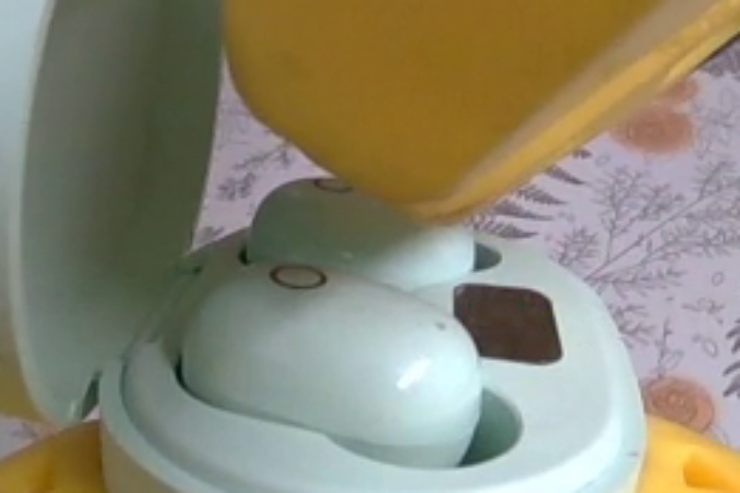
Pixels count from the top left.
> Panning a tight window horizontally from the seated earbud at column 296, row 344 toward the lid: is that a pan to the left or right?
left
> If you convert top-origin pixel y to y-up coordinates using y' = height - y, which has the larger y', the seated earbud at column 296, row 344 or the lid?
the lid
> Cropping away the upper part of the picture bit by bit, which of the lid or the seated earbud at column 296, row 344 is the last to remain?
the seated earbud
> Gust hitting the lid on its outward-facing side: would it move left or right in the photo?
right
